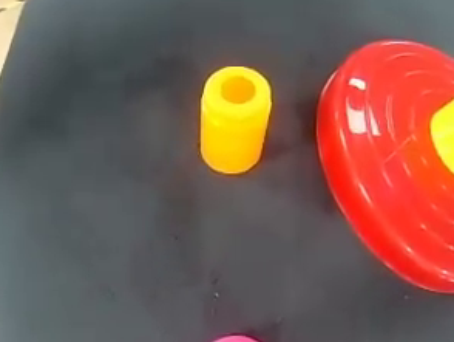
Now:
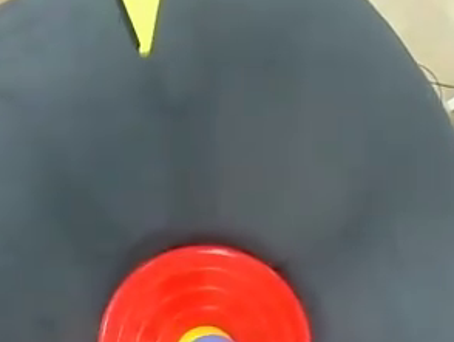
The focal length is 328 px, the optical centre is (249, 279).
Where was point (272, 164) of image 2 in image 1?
out of view
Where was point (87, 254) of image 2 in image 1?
[319, 21]
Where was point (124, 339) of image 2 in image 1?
[375, 83]
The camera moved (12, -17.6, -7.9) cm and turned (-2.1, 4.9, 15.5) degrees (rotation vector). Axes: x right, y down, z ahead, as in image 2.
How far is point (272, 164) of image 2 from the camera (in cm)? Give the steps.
Same point in image 1: out of view, so can't triangulate
Estimated depth ≈ 28.3 cm
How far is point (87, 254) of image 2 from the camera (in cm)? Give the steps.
Same point in image 1: (319, 21)
Lens distortion: too large to triangulate
Estimated depth ≈ 25.1 cm
